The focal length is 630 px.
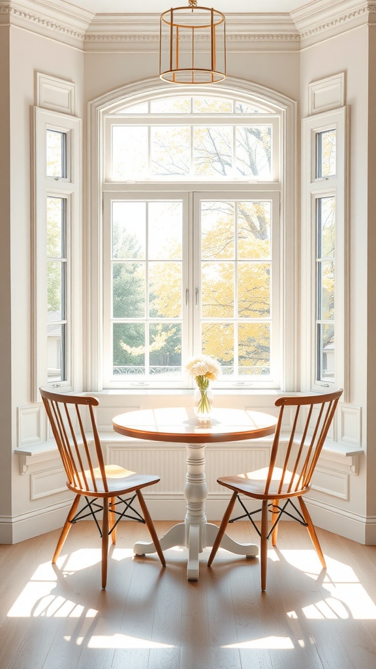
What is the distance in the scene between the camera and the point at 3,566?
355 centimetres

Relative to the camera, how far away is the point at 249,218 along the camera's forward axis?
4.63 m

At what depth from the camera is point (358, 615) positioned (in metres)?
2.96

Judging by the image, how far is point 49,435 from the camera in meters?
4.29

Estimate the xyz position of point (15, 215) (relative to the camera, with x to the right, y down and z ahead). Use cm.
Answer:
(-109, -75, 401)

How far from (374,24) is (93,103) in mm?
1932

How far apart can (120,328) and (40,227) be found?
96 centimetres

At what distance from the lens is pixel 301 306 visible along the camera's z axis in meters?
4.50

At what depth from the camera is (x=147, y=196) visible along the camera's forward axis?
4609 mm

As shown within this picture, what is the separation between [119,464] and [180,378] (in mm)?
758

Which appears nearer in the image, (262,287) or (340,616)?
(340,616)

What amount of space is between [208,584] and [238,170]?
2.84 metres

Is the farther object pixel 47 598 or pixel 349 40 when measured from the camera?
pixel 349 40

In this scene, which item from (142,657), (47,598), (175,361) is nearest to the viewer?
(142,657)

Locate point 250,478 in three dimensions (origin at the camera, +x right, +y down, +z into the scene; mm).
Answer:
(348, 803, 3541)

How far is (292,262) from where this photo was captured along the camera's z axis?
4.50 metres

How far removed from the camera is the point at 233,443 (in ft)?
14.4

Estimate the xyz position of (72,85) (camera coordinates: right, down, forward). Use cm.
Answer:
(-80, -173, 441)

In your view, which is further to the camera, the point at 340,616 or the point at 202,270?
the point at 202,270

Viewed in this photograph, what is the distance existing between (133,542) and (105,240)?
2.11 meters

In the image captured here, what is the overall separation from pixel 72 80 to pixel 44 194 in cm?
87

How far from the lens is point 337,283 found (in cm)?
421

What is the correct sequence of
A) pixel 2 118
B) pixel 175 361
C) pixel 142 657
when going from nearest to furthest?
pixel 142 657, pixel 2 118, pixel 175 361
